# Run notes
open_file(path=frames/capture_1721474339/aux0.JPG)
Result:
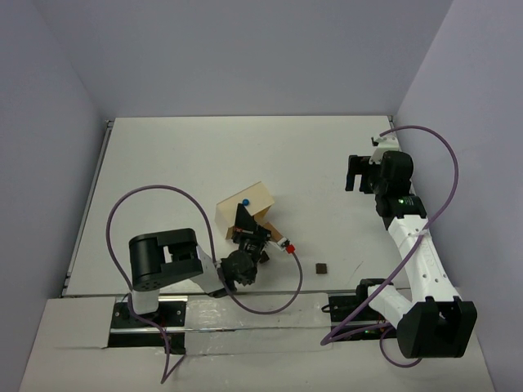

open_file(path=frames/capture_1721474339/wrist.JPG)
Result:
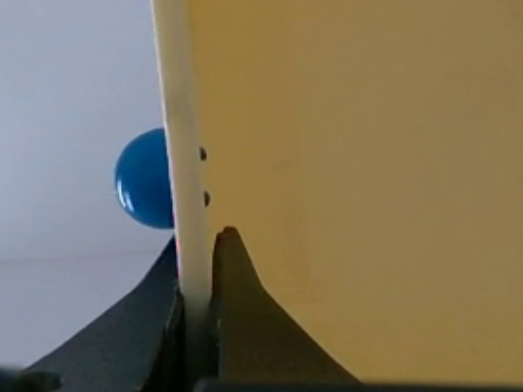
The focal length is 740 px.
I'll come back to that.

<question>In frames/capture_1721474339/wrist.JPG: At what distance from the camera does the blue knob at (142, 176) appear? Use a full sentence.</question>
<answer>Along the camera's viewing axis, the blue knob at (142, 176) is 0.140 m out.</answer>
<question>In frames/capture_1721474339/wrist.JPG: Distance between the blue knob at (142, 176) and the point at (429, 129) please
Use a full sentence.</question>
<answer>A string stretched from the blue knob at (142, 176) to the point at (429, 129) would measure 0.078 m.</answer>
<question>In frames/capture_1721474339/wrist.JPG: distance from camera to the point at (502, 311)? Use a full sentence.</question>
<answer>Measured from the camera, the point at (502, 311) is 0.194 m away.</answer>
